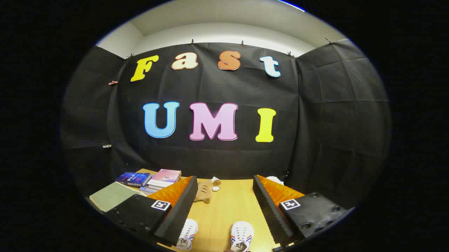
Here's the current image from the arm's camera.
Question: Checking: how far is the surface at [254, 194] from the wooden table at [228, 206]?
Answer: The distance from the surface at [254, 194] to the wooden table at [228, 206] is 0.180m.

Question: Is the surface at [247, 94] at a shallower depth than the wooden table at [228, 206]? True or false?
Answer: False.

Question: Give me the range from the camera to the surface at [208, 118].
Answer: The range from the camera to the surface at [208, 118] is 0.831m.

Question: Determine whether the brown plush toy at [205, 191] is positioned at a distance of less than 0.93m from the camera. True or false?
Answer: True.

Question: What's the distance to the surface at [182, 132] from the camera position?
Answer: The distance between the lens and the surface at [182, 132] is 0.822m.

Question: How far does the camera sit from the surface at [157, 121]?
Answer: The picture puts the surface at [157, 121] at a depth of 0.796m.

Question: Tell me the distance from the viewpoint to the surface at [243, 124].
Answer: From the viewpoint of this photo, the surface at [243, 124] is 0.860m away.

